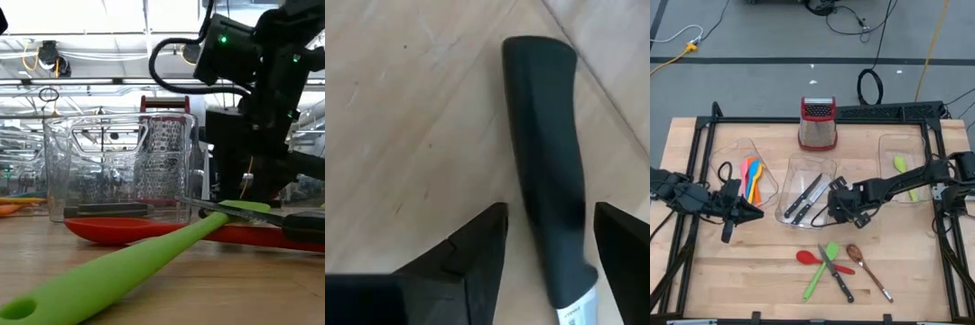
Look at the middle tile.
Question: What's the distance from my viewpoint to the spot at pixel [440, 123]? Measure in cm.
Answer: Roughly 9.3 centimeters.

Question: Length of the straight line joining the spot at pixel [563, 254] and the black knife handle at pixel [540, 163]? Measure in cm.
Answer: 3.8 centimeters

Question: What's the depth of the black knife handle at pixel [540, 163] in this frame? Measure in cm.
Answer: The black knife handle at pixel [540, 163] sits about 9.7 centimeters away.

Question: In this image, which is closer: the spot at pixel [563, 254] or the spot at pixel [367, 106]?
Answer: That would be the spot at pixel [367, 106].

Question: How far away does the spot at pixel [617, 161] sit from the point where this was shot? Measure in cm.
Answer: Approximately 11.4 centimeters.

